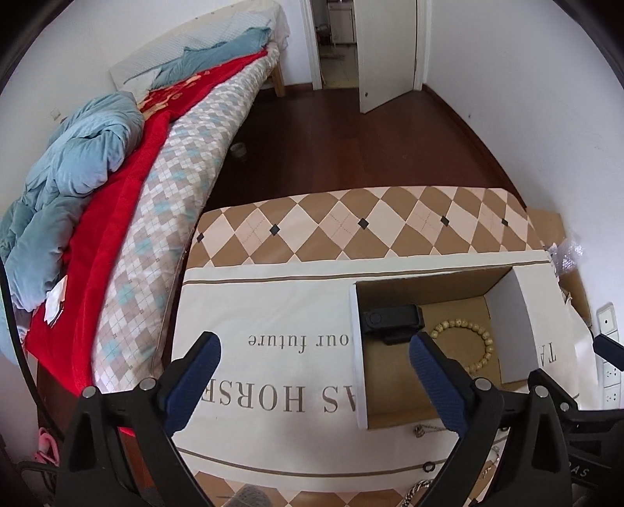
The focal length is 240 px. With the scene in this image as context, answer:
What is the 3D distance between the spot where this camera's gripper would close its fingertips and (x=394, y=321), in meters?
0.10

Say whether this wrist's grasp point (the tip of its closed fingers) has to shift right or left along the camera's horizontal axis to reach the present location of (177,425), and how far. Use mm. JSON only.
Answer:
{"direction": "left", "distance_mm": 47}

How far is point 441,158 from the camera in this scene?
3.392ft

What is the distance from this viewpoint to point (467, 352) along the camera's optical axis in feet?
0.70

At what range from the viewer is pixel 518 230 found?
0.28m

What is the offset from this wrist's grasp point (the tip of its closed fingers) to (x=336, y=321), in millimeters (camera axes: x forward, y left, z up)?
(125, -25, -27)

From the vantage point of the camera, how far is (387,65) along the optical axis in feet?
3.71

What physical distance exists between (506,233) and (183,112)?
0.86 metres

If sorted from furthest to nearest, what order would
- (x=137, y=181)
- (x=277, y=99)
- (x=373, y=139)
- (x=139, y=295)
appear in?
(x=277, y=99)
(x=373, y=139)
(x=137, y=181)
(x=139, y=295)

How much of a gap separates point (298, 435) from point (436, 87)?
7.024 feet

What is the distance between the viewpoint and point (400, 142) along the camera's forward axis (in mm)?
1116

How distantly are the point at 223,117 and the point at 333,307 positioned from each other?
2.131 feet

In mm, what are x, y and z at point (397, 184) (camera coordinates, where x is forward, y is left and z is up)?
(960, -367, 350)

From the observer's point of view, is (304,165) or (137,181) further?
(304,165)

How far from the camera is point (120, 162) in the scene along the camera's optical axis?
401 mm

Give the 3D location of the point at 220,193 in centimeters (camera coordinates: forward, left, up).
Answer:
(106.5, 45.5, 34.6)

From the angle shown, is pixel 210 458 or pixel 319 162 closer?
pixel 210 458

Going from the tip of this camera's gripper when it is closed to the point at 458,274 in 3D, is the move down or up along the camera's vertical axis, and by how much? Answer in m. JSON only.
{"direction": "up", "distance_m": 0.025}

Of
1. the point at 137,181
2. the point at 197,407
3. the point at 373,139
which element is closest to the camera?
the point at 197,407

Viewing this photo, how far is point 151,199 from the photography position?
38.1 cm

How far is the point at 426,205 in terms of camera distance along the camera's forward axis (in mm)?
320

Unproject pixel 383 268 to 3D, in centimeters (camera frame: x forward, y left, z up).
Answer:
(28.0, -8.3, -0.4)

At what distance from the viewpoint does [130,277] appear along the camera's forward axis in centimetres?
30.0

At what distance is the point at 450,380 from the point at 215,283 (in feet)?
0.95

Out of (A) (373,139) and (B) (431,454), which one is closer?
(B) (431,454)

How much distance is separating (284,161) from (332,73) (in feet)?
5.40

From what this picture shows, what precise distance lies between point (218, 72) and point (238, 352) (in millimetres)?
1271
